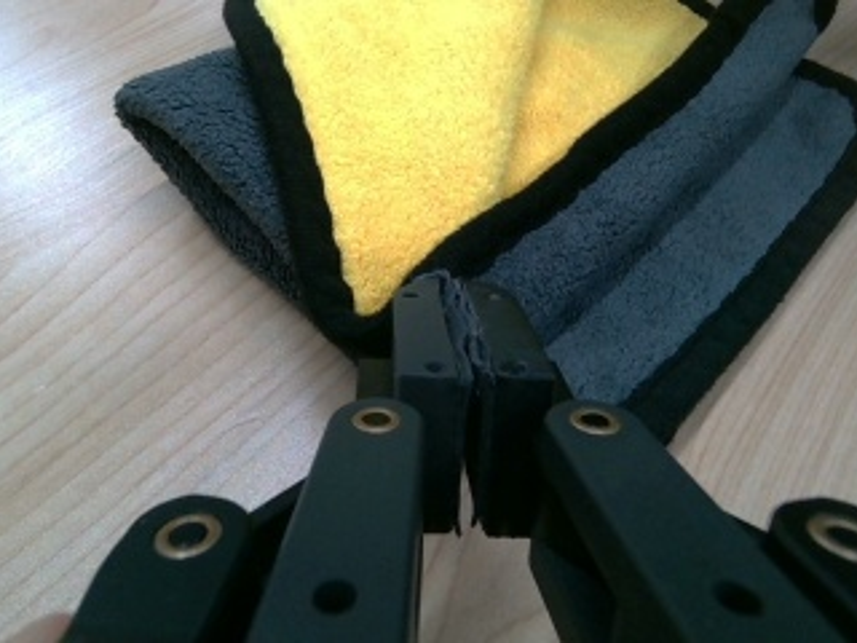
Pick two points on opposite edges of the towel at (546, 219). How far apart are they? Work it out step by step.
True size ≈ 17.7 cm
Edge pixels: (207, 219), (836, 219)
Size in pixels = 836 - 207 = 629 px
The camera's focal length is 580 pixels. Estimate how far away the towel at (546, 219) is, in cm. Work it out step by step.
Depth = focal length × true size / size in pixels = 580 × 17.7 / 629 = 16.3 cm
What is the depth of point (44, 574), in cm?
10.4
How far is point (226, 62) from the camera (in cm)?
13.5
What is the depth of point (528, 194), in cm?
14.5
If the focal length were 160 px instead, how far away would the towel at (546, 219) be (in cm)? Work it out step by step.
Depth = focal length × true size / size in pixels = 160 × 17.7 / 629 = 4.5 cm
